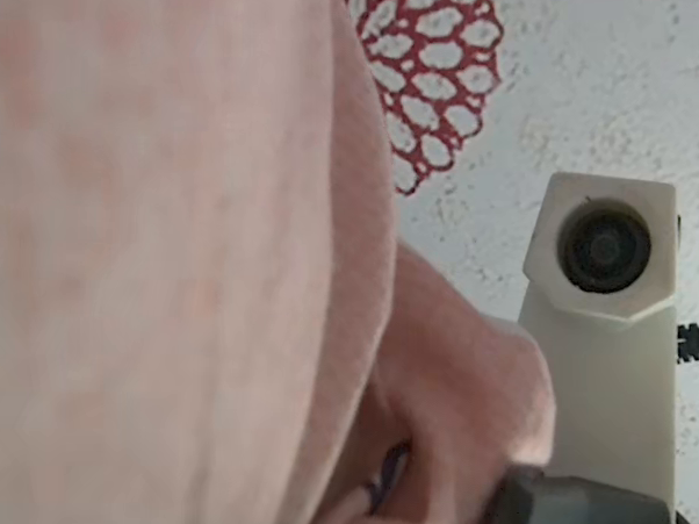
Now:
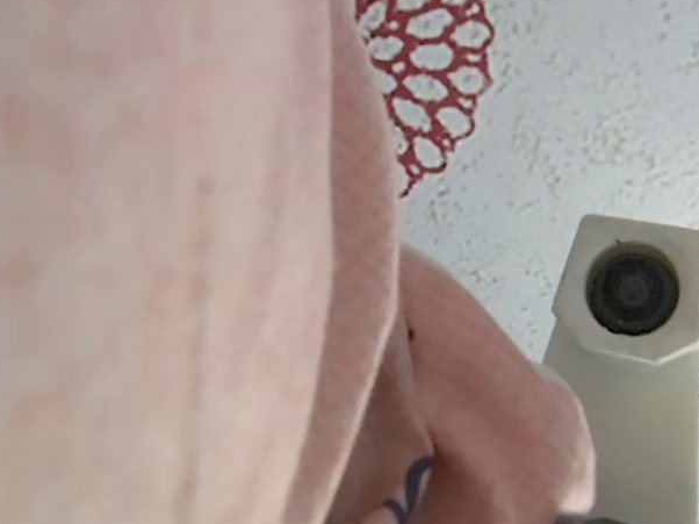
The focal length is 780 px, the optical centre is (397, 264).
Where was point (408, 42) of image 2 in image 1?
[417, 40]
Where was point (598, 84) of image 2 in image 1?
[606, 85]
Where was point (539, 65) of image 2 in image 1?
[547, 65]
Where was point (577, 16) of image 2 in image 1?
[586, 17]
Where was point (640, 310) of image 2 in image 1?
moved
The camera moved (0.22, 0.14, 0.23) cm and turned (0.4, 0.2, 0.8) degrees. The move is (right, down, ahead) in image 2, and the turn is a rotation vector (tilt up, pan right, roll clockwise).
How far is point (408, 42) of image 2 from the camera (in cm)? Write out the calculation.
Same point in image 1: (417, 40)
Lens distortion: small, but non-square pixels can throw off triangulation
Depth ≈ 43.7 cm
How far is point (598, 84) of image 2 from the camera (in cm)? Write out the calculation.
Same point in image 1: (606, 85)
Lens distortion: small, but non-square pixels can throw off triangulation
Depth ≈ 44.1 cm
